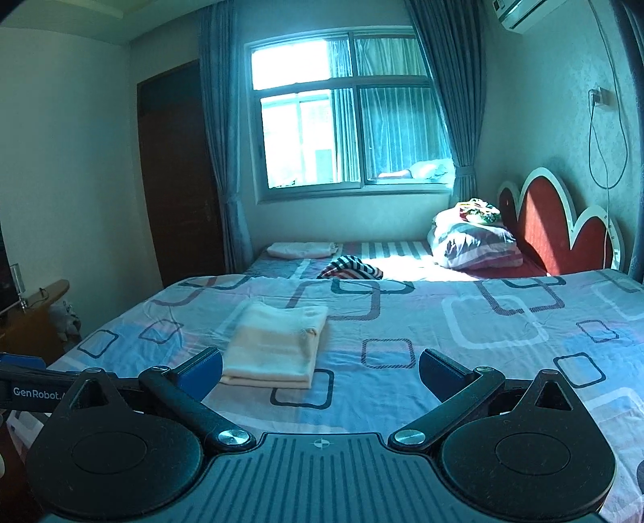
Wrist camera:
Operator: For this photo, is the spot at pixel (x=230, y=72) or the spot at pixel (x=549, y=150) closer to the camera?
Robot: the spot at pixel (x=549, y=150)
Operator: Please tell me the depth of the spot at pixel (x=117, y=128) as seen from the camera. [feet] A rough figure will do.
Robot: 7 feet
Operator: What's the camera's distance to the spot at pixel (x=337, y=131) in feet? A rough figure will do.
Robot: 7 feet
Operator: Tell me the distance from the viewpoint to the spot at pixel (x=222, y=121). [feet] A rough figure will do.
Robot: 7 feet
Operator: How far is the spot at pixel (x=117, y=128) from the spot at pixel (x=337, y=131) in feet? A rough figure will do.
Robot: 7 feet
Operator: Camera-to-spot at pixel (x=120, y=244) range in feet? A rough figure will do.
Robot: 8 feet
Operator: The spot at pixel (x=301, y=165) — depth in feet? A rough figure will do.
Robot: 8 feet
